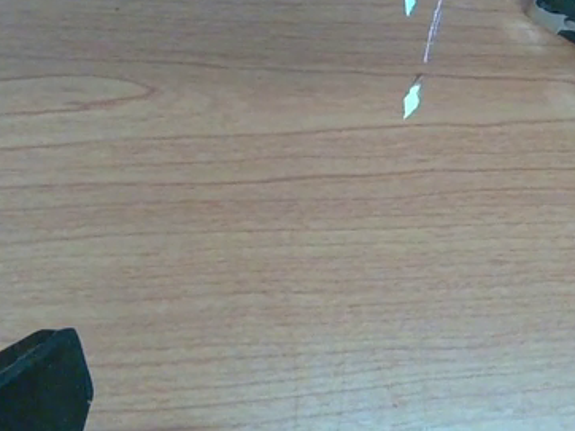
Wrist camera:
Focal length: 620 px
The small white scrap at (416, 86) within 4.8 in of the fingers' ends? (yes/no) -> no
